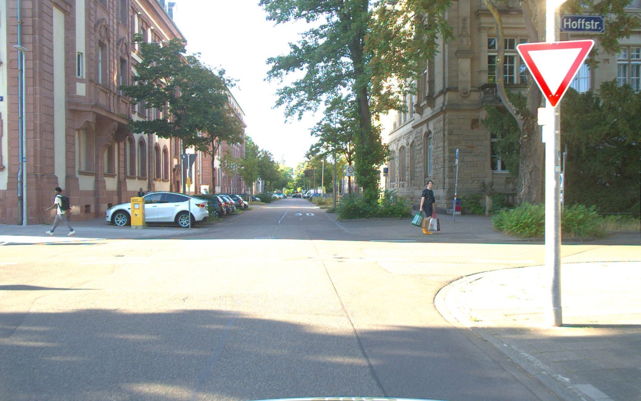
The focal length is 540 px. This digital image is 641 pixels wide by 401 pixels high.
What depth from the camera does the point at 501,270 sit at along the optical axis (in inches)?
446

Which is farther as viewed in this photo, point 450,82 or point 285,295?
point 450,82

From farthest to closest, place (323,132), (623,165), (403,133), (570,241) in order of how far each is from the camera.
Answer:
(403,133)
(323,132)
(623,165)
(570,241)

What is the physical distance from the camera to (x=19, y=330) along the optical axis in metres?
6.21

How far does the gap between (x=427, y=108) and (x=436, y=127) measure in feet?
9.76

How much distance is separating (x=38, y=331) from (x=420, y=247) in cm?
1088

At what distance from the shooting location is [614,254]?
13905 mm

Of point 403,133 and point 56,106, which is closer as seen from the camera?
point 56,106

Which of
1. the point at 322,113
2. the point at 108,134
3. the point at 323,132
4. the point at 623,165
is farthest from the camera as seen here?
the point at 323,132

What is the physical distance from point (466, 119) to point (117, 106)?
20.3m

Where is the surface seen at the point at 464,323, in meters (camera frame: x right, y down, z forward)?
(1.70, 1.47, 6.57)

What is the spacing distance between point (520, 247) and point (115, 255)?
35.7 ft

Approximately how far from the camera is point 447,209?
3150 cm

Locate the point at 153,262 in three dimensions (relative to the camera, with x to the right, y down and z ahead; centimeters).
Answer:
(-391, 140, 1225)

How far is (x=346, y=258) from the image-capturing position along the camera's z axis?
505 inches

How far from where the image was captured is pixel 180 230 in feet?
76.5

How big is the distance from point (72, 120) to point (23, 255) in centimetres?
1456

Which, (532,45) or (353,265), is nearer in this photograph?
(532,45)

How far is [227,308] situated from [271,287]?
1.59m

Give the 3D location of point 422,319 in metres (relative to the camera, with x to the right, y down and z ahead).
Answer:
(1.21, 1.44, 6.69)

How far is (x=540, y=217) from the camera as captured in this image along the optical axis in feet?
61.5

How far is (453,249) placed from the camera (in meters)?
14.7

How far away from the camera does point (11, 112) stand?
23.4 meters
